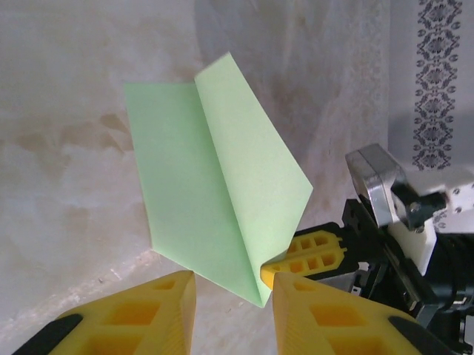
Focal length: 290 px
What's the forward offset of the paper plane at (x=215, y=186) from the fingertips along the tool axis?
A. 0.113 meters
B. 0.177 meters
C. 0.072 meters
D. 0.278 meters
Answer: A
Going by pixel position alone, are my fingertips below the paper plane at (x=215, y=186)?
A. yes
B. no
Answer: A
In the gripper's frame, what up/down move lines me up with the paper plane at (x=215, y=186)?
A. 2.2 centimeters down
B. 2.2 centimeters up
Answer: A
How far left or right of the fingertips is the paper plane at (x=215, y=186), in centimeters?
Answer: 1.3 centimeters left
